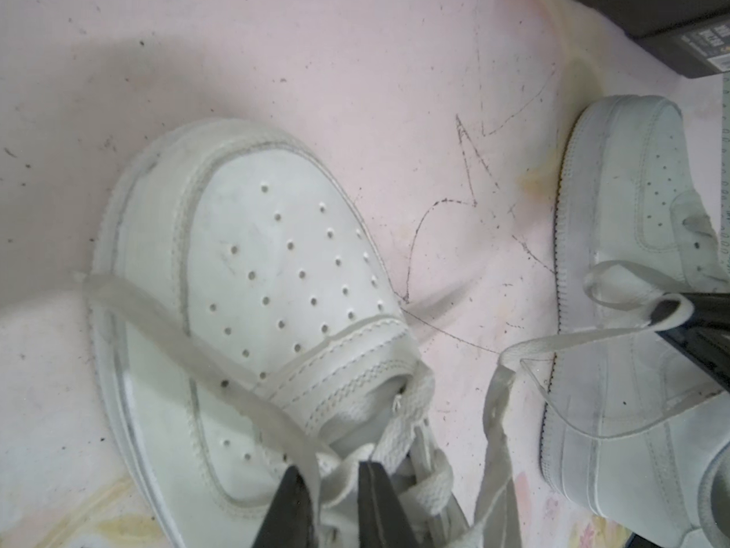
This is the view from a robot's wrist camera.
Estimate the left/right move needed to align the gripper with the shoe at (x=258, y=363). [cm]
For the fingers to line up with the shoe at (x=258, y=363), the hand should shift 2.1 cm to the left.

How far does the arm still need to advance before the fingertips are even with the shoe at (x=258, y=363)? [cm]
The approach depth from the fingertips to the shoe at (x=258, y=363) is about 2.2 cm.

